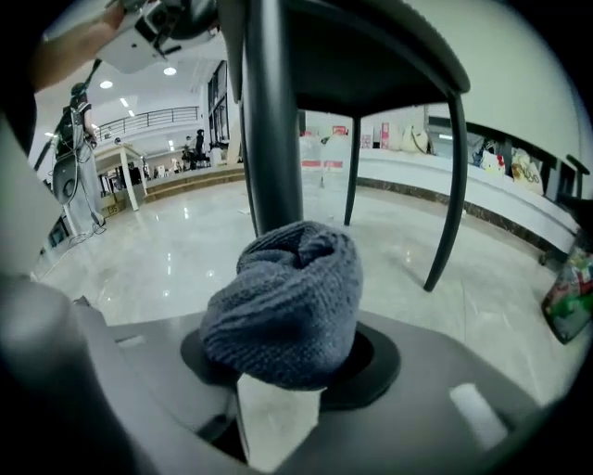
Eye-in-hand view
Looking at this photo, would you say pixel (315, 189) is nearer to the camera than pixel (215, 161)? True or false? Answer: true
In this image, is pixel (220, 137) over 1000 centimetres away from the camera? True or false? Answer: false
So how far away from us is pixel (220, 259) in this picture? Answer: ~35.8 centimetres
